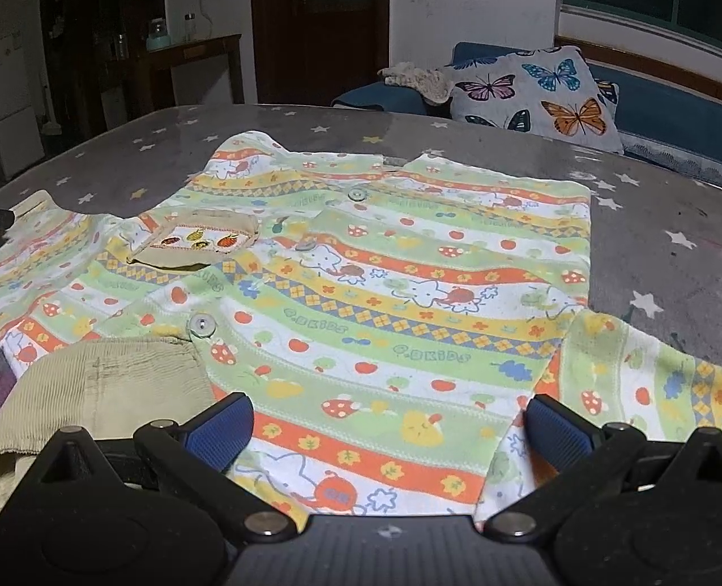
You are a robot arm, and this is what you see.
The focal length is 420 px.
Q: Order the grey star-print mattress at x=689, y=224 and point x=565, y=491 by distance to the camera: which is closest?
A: Looks like point x=565, y=491.
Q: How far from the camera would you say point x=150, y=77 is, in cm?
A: Roughly 172.8 cm from the viewpoint.
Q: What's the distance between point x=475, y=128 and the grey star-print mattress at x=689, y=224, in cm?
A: ~28.5 cm
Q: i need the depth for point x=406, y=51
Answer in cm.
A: Point x=406, y=51 sits about 180.9 cm away.
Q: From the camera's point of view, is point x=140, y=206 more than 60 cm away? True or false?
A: False.
